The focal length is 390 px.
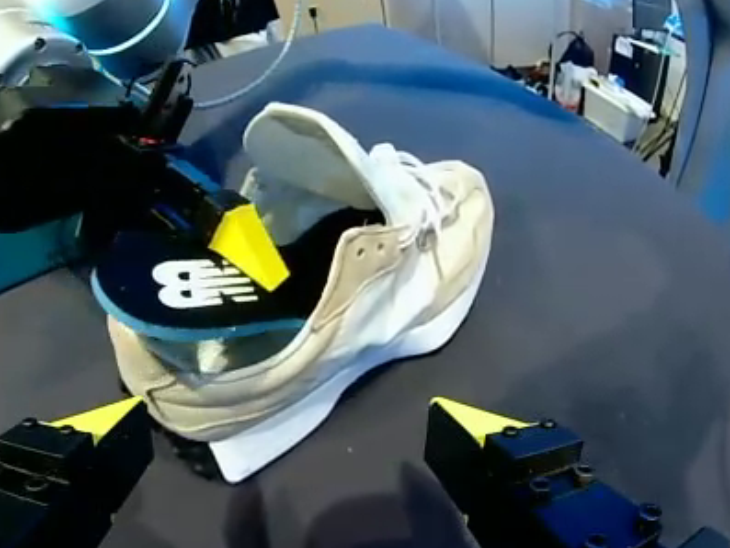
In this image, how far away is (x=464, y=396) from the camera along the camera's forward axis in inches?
9.12

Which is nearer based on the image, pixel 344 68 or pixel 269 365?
pixel 269 365

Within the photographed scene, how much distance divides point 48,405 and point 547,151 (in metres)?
0.565

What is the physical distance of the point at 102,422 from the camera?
2.96 inches

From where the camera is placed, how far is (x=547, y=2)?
2.042 m

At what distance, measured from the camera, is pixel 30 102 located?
0.102m

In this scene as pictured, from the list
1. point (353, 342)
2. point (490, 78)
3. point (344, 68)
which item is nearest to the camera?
point (353, 342)

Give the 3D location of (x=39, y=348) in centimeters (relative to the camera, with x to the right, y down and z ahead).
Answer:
(-29.5, 7.5, 26.1)

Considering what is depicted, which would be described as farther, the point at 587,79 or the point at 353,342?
the point at 587,79

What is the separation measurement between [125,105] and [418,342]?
215 millimetres

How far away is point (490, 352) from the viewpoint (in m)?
0.251

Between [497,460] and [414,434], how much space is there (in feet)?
0.504

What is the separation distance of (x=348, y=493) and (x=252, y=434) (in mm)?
65

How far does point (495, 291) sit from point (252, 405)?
7.77 inches

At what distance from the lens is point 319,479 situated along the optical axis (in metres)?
0.201

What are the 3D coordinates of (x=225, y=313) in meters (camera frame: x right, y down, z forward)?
(-0.052, 0.015, 0.138)

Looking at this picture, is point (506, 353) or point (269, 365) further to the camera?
point (506, 353)

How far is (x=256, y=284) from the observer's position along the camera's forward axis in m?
0.165

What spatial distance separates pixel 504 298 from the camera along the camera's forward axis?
279 mm

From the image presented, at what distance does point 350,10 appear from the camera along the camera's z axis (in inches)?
69.66

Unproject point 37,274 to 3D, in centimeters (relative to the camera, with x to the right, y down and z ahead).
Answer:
(-36.8, 0.5, 32.7)

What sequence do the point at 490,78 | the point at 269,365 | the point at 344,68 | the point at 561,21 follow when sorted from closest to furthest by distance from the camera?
the point at 269,365
the point at 490,78
the point at 344,68
the point at 561,21

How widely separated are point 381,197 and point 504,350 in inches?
5.61
